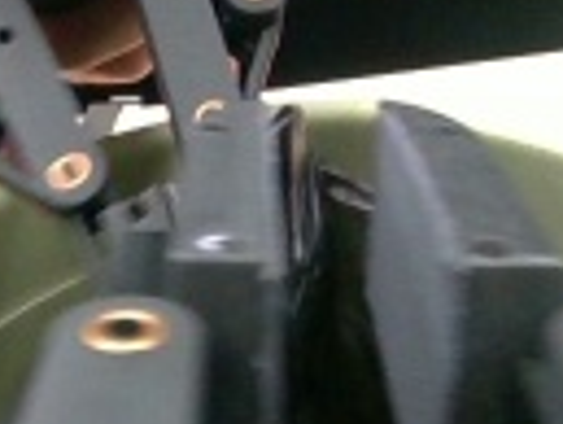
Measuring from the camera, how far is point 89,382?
0.202 feet

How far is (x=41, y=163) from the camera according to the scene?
153 mm

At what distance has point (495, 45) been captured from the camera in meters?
1.352

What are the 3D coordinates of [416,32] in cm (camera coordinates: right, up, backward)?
(18.8, 25.2, -132.4)

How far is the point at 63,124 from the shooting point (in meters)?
0.154

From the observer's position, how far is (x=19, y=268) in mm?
216

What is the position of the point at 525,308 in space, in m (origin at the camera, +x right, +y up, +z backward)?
(0.018, -0.007, -0.074)

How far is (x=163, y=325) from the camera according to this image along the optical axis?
0.220ft

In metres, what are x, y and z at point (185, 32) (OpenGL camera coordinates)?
(-0.015, 0.029, -0.149)

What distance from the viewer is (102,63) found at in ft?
0.635

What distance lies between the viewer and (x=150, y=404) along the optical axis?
0.060m

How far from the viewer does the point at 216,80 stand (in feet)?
0.488
